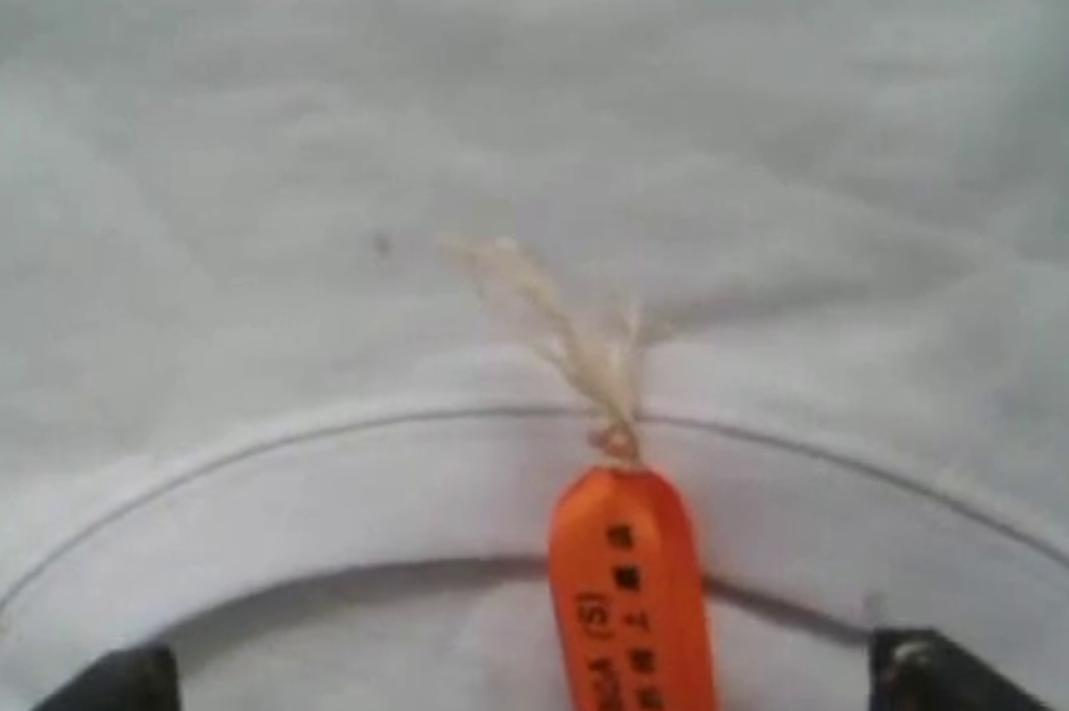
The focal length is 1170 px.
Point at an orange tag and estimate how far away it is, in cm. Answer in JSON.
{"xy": [631, 602], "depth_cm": 13.2}
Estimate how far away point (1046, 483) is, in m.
0.131
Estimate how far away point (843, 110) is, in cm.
13.2
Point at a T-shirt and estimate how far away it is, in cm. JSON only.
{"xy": [125, 363], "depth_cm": 16.0}
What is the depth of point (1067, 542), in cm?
13.2
